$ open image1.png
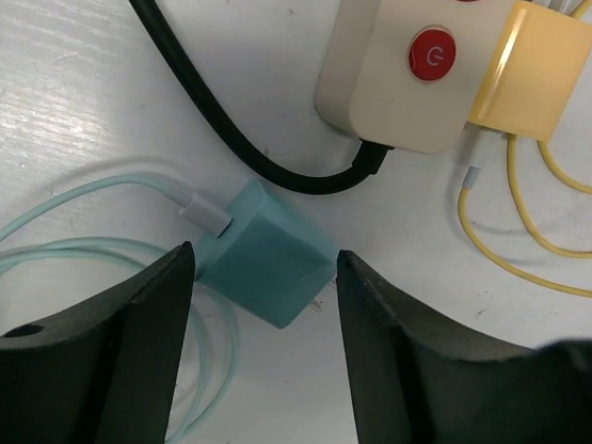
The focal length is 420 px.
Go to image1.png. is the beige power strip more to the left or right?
right
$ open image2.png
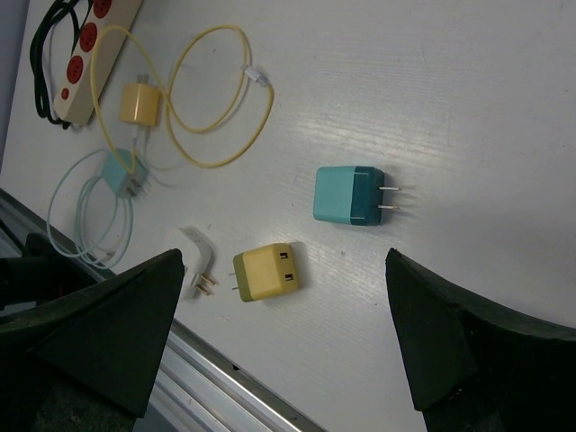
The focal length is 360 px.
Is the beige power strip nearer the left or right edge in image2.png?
left
